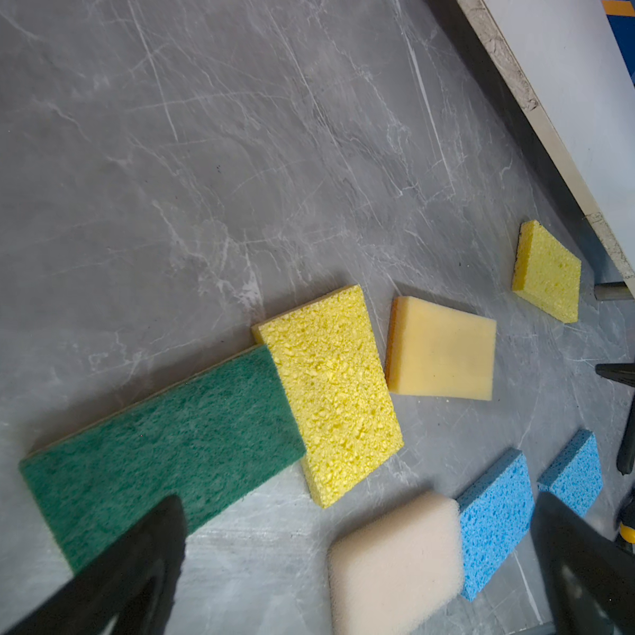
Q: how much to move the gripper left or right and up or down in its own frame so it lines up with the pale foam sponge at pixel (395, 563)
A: right by 0.02 m and down by 0.17 m
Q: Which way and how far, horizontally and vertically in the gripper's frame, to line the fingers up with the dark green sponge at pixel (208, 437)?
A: left by 0.08 m and down by 0.05 m
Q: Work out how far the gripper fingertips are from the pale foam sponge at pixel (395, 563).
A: 0.19 m
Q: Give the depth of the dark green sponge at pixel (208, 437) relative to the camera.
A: 0.18 m
